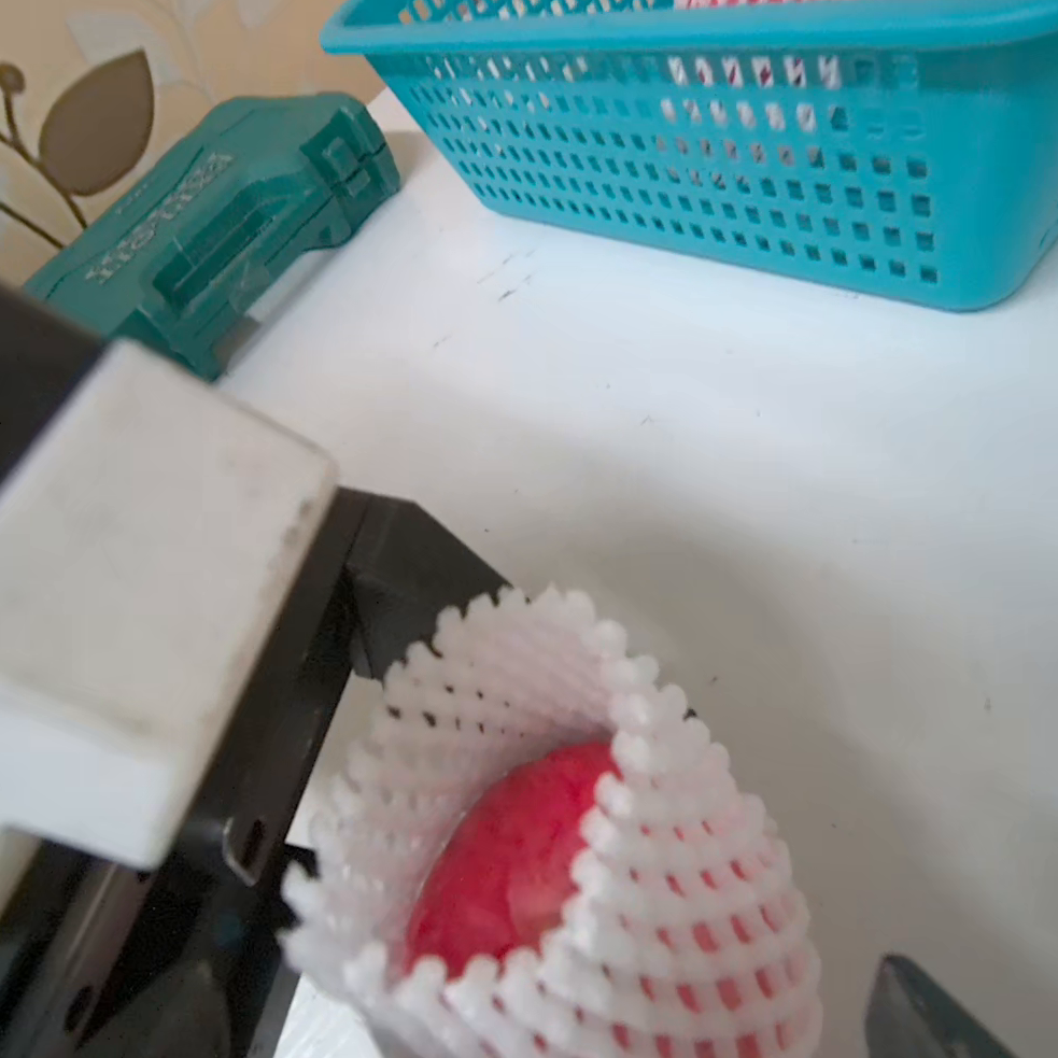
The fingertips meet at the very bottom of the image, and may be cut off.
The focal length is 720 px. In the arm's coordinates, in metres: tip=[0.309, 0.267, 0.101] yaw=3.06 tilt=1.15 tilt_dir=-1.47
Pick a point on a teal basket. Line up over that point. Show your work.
Teal basket: pixel (882, 145)
Where the gripper would land: (531, 1007)
Offset right in the picture ≈ 0.096 m
Offset up in the picture ≈ 0.200 m
Picture right, in the arm's axes = (cos(yaw), sin(yaw)) = (cos(3.06), sin(3.06)) = (-0.997, 0.082)
Picture up, in the arm's axes = (-sin(yaw), cos(yaw)) = (-0.082, -0.997)
Move = offset right × picture right + offset up × picture up = 0.096 × (-0.997, 0.082) + 0.200 × (-0.082, -0.997) = (-0.112, -0.192) m
Goal = tip + move = (0.309, 0.267) + (-0.112, -0.192) = (0.197, 0.075) m
Distance to move = √((-0.112)² + (-0.192)²) = 0.222 m
Lined up before the move (within 0.02 m)? 0.222 ≥ 0.02, so no
